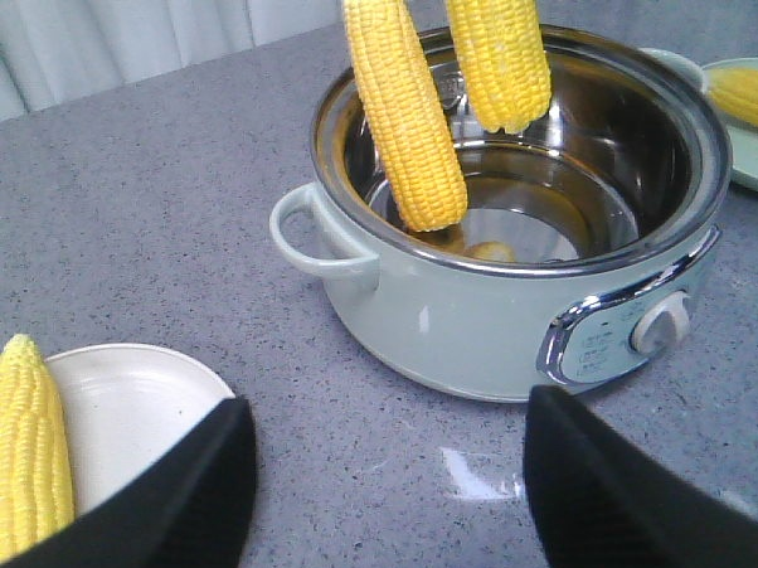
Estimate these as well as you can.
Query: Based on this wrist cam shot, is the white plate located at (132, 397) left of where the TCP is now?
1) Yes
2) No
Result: 1)
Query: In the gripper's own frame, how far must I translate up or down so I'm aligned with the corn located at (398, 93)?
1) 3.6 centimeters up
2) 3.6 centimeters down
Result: 1)
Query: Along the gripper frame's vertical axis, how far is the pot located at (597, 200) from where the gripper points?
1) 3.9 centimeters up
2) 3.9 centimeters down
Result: 2)
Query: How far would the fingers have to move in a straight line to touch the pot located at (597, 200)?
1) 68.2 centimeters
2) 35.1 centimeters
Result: 2)
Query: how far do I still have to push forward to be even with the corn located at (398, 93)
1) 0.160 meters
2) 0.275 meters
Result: 2)
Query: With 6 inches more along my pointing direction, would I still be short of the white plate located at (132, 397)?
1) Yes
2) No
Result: 1)
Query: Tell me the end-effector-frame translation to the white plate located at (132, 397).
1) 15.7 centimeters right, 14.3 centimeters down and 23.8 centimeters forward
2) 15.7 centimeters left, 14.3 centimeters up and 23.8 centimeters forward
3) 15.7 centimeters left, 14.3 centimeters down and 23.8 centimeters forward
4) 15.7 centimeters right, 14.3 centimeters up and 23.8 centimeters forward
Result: 3)
